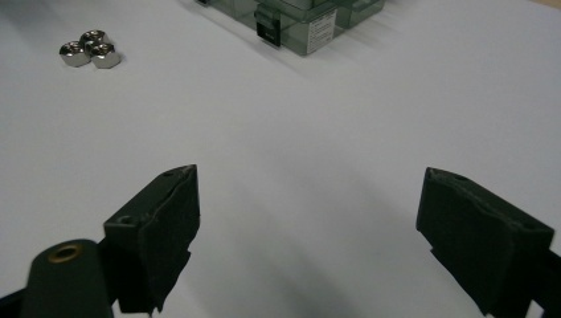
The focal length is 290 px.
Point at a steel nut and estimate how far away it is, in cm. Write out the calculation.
Position in the image: (74, 56)
Endpoints: (64, 44), (81, 64)
Size in the image = √((81 − 64)² + (64 − 44)²) = 26 px
Actual size ≈ 2.3 cm
Distance = focal length × actual size ÷ size in the image = 290 × 2.3 ÷ 26 = 25.7 cm
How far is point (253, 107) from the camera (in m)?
0.22
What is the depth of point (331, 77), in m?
0.24
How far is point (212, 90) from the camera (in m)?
0.23
